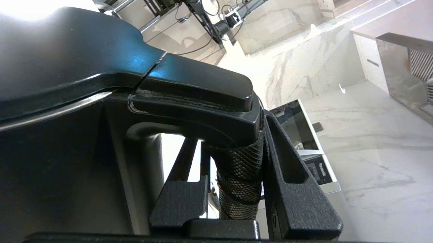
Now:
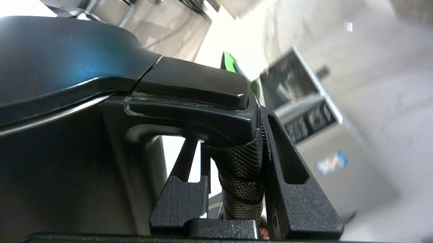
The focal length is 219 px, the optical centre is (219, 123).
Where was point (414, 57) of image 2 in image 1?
[399, 137]
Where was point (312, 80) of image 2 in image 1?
[312, 134]
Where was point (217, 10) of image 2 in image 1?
[233, 44]
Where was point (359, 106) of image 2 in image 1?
[344, 168]
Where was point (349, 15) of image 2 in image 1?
[349, 82]
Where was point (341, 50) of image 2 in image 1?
[336, 111]
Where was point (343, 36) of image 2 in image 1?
[339, 99]
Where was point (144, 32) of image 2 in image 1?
[159, 43]
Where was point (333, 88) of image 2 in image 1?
[322, 144]
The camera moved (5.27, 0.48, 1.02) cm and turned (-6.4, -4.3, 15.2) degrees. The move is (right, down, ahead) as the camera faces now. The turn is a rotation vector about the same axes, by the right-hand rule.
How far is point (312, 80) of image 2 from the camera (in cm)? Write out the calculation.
Match in image 1: (312, 134)
Lens distortion: small
With the camera's turn undone = (312, 134) rotated by (6.4, 4.3, -15.2) degrees = (329, 82)
Shift in x = 329 - 312 = 17 px
Pixels from centre = 329 - 219 = 110 px
Depth = (focal length * move right - pixels from centre * move ahead) / shift = (219 * 5.27 - 110 * 1.02) / 17 = (1154.13 - 112.2) / 17 = 1041.93 / 17 = 61.3 cm
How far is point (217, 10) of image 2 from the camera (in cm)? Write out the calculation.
Match in image 1: (233, 44)
Lens distortion: small
With the camera's turn undone = (233, 44) rotated by (6.4, 4.3, -15.2) degrees = (225, 12)
Shift in x = 225 - 217 = 8 px, too small to triangulate
Depth ~ 157.0 cm
